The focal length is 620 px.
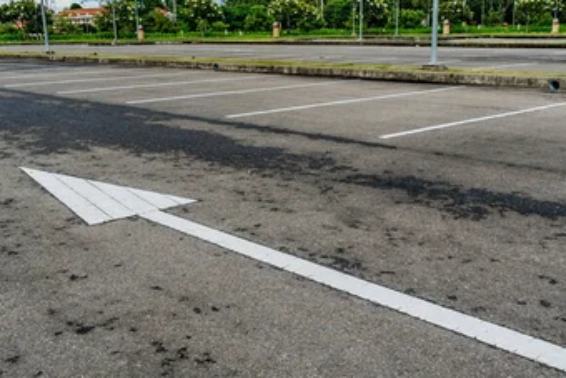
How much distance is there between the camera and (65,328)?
3.01m

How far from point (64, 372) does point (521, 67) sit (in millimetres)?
17928

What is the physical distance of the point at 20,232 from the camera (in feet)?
14.6

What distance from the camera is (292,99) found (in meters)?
12.1

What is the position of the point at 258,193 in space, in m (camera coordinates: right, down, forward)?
(-0.21, 0.05, 5.38)

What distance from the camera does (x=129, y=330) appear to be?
298cm

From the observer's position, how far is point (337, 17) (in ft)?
229

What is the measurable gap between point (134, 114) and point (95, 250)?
6.68 metres

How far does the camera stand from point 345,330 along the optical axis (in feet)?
9.59

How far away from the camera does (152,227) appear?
4530 millimetres

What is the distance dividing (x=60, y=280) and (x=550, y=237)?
3.17 meters

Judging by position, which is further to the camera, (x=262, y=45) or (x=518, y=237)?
(x=262, y=45)

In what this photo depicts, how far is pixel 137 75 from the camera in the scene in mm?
18273

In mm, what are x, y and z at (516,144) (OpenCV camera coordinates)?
(2772, -528, 7361)

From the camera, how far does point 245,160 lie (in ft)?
22.0

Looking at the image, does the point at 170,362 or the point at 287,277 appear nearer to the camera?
the point at 170,362

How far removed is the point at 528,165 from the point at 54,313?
4.86 metres

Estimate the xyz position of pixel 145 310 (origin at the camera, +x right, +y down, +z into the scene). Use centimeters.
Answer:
(-71, 63, 319)

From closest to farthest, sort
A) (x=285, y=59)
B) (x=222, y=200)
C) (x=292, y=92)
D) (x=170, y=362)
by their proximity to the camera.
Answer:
(x=170, y=362), (x=222, y=200), (x=292, y=92), (x=285, y=59)

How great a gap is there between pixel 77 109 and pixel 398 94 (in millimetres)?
6194

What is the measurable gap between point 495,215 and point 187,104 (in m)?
7.86

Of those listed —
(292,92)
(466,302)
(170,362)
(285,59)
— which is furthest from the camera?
(285,59)

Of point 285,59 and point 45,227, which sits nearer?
point 45,227
